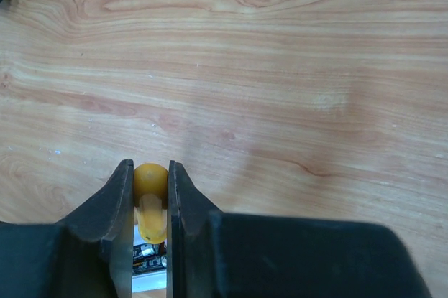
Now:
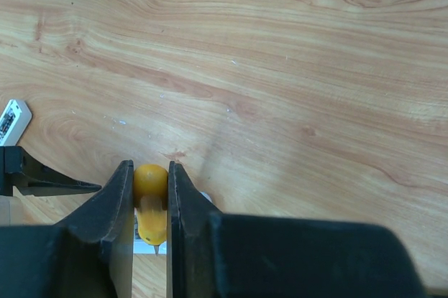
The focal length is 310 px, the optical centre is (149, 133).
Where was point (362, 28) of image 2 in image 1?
[258, 27]
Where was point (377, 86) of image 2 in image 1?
[280, 82]
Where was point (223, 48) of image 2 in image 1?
[139, 63]
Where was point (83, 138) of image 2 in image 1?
[23, 174]
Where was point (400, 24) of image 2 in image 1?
[290, 20]
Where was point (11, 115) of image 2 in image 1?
out of view
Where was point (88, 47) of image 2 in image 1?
[15, 80]
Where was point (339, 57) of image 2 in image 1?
[243, 58]
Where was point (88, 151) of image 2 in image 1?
[29, 186]
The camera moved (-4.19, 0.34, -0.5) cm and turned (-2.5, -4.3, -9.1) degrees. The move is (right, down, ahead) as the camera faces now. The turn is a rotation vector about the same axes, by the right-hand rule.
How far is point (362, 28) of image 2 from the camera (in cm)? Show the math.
Same point in image 1: (258, 27)
Lens distortion: small
Without the rotation = (258, 27) rotated by (2.5, 4.3, 9.1) degrees = (304, 29)
Shift in x = 304 - 362 = -58 px
Pixels from centre = 304 - 149 = 155 px
Depth = (focal length * move right - pixels from centre * move ahead) / shift = (310 * (-4.19) - 155 * (-0.5)) / (-58) = (-1298.9 - (-77.5)) / (-58) = -1221.4 / (-58) = 21.1 cm
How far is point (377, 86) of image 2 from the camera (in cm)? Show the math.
Same point in image 1: (280, 82)
Lens distortion: small
Without the rotation = (280, 82) rotated by (2.5, 4.3, 9.1) degrees = (317, 90)
Shift in x = 317 - 377 = -60 px
Pixels from centre = 317 - 149 = 168 px
Depth = (focal length * move right - pixels from centre * move ahead) / shift = (310 * (-4.19) - 168 * (-0.5)) / (-60) = (-1298.9 - (-84)) / (-60) = -1214.9 / (-60) = 20.2 cm
